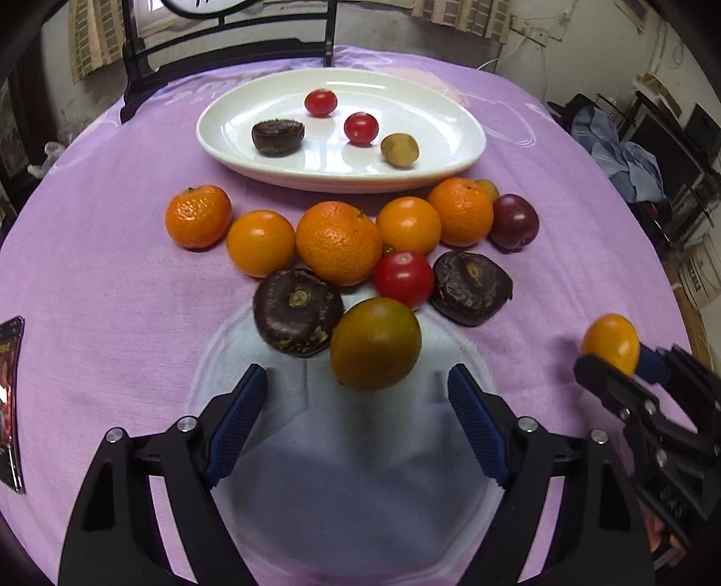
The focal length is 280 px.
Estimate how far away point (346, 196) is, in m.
0.180
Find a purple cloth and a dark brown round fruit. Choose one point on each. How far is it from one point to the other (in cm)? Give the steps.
Purple cloth: pixel (124, 312), depth ≈ 12.6 cm
Dark brown round fruit: pixel (296, 308), depth ≈ 12.0 cm
Difference across the image ≈ 11.6 cm
Depth difference = 12.6 − 12.0 = 0.6 cm
Distance = √(difference across the image² + depth difference²) = √(11.6² + 0.6²) = 11.6 cm
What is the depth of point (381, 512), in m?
0.096
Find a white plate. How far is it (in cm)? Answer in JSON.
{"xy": [451, 139], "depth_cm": 22.1}
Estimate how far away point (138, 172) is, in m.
0.185
